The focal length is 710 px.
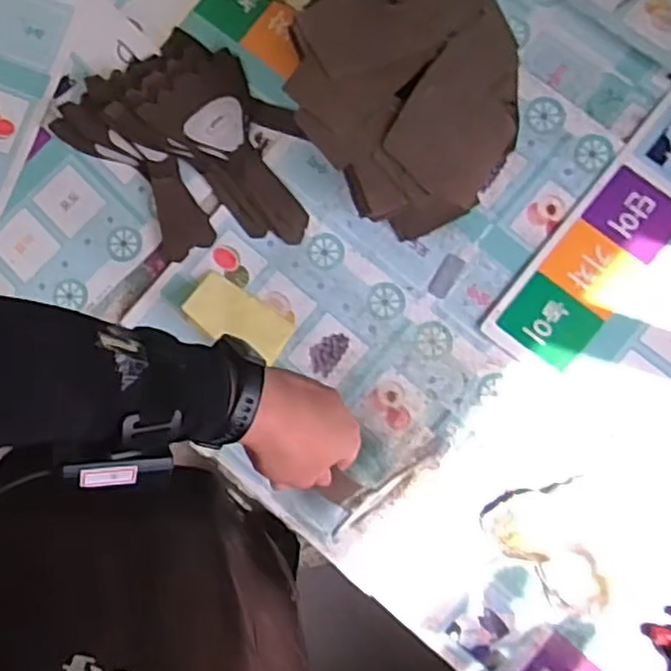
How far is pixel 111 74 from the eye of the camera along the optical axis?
2.457ft

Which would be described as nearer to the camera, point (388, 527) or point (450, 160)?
point (450, 160)

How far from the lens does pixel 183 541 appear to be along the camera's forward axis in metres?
0.57

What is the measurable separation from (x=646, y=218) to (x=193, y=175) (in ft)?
1.51

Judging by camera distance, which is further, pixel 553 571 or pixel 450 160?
pixel 553 571

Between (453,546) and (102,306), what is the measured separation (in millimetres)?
444

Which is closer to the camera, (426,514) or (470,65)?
(470,65)

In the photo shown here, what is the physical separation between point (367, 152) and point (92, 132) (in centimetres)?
31.2

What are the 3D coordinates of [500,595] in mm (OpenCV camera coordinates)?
(158, 258, 738)

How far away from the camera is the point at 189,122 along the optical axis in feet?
2.40

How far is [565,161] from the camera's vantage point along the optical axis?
2.502ft

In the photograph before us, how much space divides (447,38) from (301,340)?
0.32m

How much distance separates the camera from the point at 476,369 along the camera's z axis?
751 millimetres

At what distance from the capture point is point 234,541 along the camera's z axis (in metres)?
0.66

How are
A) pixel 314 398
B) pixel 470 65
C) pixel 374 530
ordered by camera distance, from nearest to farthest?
pixel 314 398 → pixel 470 65 → pixel 374 530

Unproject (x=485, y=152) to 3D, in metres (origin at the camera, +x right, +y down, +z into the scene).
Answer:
(0.131, -0.167, 0.662)

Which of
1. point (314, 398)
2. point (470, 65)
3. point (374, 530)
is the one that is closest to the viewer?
point (314, 398)

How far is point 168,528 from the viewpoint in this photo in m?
0.58

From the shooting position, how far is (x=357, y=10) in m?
0.66

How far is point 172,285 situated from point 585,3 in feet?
1.71

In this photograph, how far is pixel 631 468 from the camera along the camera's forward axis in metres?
0.73

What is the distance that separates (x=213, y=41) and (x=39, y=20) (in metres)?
0.21

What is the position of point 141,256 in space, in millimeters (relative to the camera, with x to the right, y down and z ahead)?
(-217, -87, 751)
